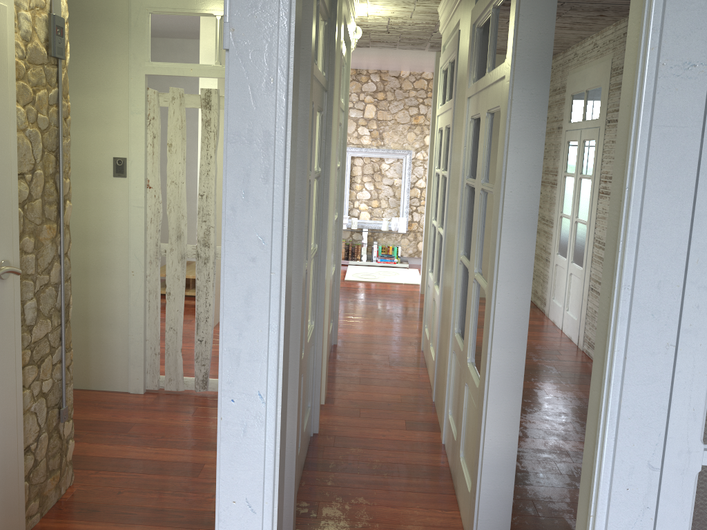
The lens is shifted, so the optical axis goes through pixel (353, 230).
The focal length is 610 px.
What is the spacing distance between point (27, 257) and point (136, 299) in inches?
64.0

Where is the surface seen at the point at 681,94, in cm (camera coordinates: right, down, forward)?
(62, -26, 115)

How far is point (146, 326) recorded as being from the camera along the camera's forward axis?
4244 millimetres

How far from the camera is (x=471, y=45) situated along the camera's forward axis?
11.3 feet

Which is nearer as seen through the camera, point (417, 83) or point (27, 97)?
point (27, 97)

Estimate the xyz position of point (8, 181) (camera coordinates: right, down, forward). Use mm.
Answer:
(-1341, -191, 2377)

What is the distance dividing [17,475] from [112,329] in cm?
173

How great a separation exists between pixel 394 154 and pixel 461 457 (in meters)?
6.81

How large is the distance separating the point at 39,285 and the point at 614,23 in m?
5.00

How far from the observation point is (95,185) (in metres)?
4.10

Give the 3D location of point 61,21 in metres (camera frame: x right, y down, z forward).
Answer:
(-1.29, -0.93, 2.70)

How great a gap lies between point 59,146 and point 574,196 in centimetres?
495

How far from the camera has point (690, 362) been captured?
4.04 ft

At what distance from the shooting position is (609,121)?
17.7ft

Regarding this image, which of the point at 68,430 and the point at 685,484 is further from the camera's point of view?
the point at 68,430

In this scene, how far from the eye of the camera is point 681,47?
1144mm

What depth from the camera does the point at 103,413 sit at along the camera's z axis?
394cm

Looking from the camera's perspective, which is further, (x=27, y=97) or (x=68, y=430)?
(x=68, y=430)

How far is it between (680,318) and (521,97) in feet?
4.27

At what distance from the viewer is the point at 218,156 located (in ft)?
18.8

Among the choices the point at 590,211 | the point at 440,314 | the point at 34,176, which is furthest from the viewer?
the point at 590,211

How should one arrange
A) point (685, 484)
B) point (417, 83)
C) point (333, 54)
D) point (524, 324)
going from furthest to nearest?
point (417, 83)
point (333, 54)
point (524, 324)
point (685, 484)

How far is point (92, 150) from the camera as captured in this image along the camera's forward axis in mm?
4076
